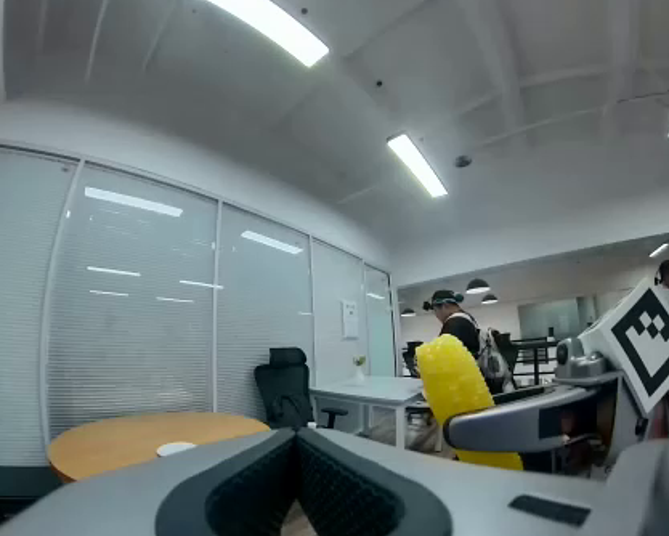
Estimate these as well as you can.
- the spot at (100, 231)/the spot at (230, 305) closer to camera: The spot at (100, 231).
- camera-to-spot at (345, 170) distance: 355 centimeters.
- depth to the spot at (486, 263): 347 centimeters.
